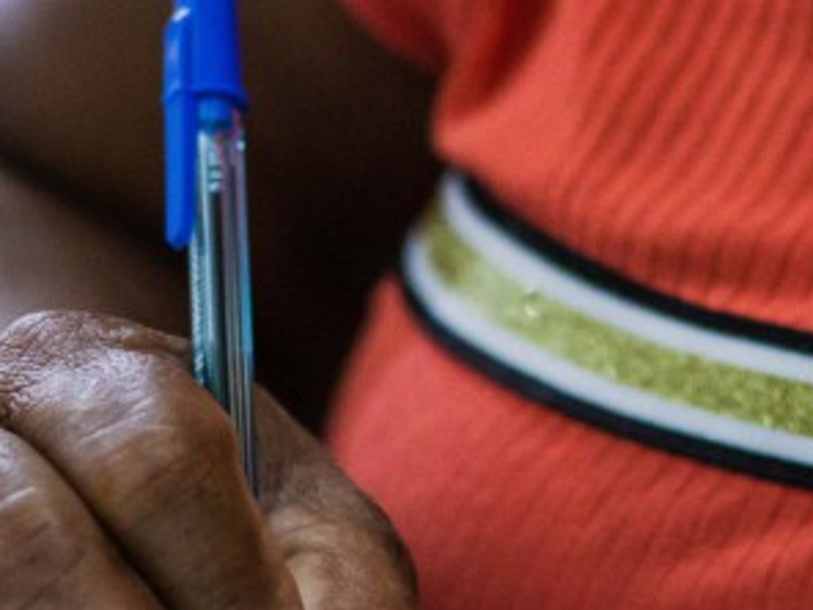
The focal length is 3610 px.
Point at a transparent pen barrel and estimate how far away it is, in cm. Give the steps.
Position in the image: (223, 278)
Edge pixels: (215, 111), (248, 484)
Size in the image = √((248 - 215)² + (484 - 111)²) = 374 px
Actual size ≈ 6.3 cm
Distance from the camera = focal length × actual size / size in the image = 3610 × 6.3 / 374 = 60.8 cm
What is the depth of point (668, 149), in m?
0.69
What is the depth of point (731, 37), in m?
0.69
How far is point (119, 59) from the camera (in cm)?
87.1
